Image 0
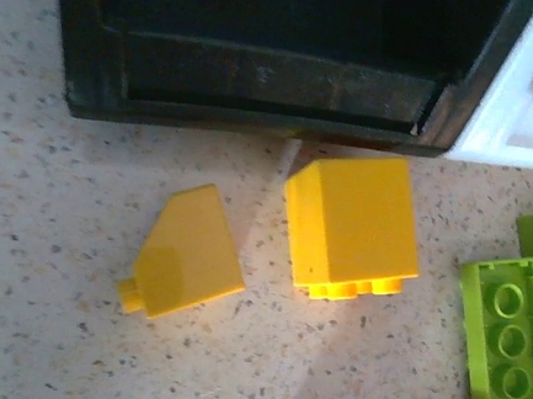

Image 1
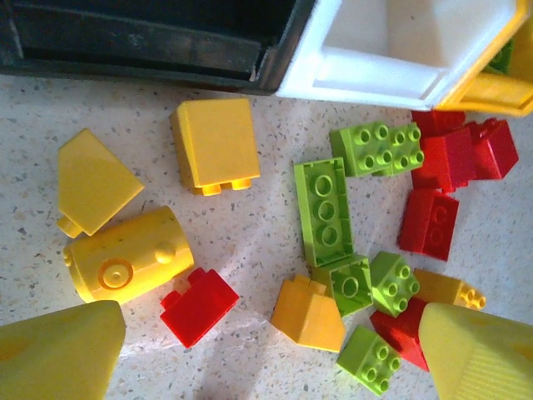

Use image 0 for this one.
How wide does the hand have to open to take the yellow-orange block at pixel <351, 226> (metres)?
0.042 m
